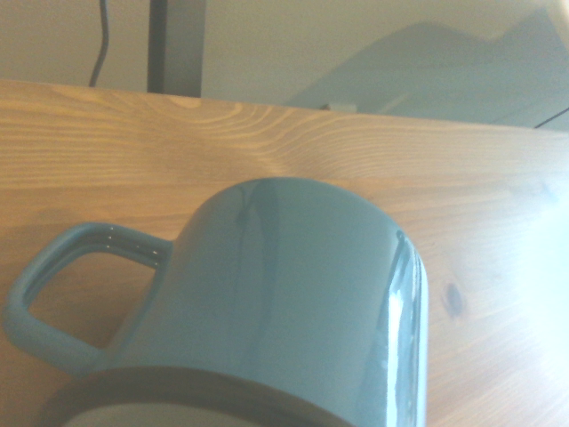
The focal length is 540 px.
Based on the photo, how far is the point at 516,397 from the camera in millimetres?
283

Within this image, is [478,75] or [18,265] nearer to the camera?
[18,265]

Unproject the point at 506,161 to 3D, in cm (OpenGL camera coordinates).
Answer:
(16.7, 4.4, -40.5)

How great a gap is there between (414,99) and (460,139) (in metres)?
0.617

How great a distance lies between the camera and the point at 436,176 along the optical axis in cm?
33.3

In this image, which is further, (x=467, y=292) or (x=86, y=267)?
(x=467, y=292)

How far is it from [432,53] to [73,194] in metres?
0.768

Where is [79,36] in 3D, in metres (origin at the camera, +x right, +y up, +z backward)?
(-0.209, 0.189, -0.560)

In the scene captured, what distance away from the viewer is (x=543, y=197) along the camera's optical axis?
1.360 ft

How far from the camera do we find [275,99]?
2.666 feet

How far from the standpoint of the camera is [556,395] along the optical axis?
0.305 metres

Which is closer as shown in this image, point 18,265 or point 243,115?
point 18,265

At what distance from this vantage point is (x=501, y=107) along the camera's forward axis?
1.121 m

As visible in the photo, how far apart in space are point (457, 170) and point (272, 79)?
0.461 meters

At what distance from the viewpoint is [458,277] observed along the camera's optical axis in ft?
0.984

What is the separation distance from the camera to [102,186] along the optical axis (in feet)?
0.624

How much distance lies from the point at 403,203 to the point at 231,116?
112 mm
